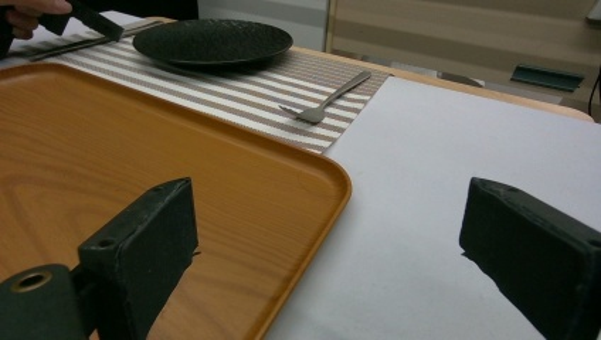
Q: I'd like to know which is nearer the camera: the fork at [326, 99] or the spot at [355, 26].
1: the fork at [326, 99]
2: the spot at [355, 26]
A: 1: the fork at [326, 99]
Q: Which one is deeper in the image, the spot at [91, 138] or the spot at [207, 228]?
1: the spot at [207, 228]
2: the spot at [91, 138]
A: 2: the spot at [91, 138]
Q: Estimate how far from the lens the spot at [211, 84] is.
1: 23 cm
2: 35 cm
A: 2: 35 cm
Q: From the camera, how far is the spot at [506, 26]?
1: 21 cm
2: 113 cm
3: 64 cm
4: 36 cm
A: 2: 113 cm
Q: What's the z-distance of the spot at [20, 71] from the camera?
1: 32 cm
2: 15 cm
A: 1: 32 cm
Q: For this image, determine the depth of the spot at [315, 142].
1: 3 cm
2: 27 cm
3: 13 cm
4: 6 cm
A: 2: 27 cm
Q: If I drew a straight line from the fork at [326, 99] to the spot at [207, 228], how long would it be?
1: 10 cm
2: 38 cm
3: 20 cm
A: 3: 20 cm
